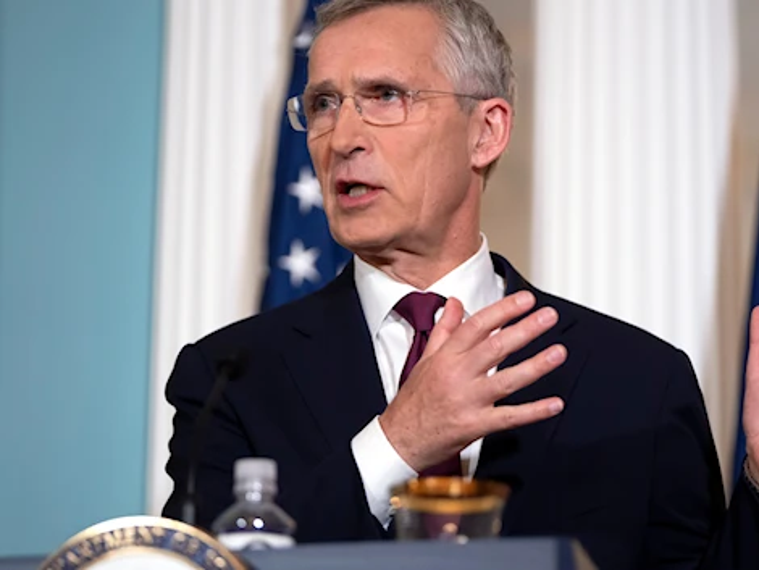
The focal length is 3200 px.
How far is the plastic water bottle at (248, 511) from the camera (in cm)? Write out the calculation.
Edges: (253, 458), (253, 550)
True size parallel to the image plane: about 10.3 cm
Size in pixels = 550 - 458 = 92 px
Depth = focal length * true size / size in pixels = 3200 * 10.3 / 92 = 358.3 cm
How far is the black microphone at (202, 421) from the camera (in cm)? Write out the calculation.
Edges: (238, 351), (183, 521)
True size parallel to the image plane: about 19.9 cm
Size in pixels = sqrt((238 - 183)^2 + (521 - 351)^2) = 179 px
Depth = focal length * true size / size in pixels = 3200 * 19.9 / 179 = 355.8 cm
